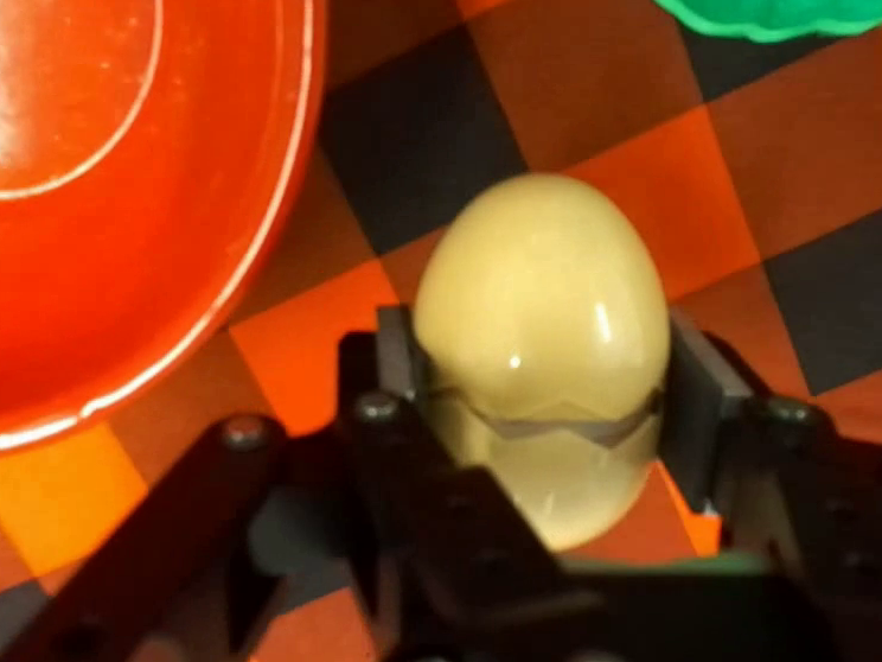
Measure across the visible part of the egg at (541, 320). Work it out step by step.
True size ≈ 6.4 cm
Edge pixels: (513, 177), (585, 543)
Size in pixels = √((585 - 513)² + (543 - 177)²) = 373 px
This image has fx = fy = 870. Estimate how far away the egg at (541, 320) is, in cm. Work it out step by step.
Distance from the camera = focal length × true size / size in pixels = 870 × 6.4 / 373 = 14.9 cm
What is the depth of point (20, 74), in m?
0.194
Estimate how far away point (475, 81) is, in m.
0.192
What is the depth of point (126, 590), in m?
0.090
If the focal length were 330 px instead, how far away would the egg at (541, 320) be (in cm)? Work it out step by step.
Distance from the camera = focal length × true size / size in pixels = 330 × 6.4 / 373 = 5.7 cm
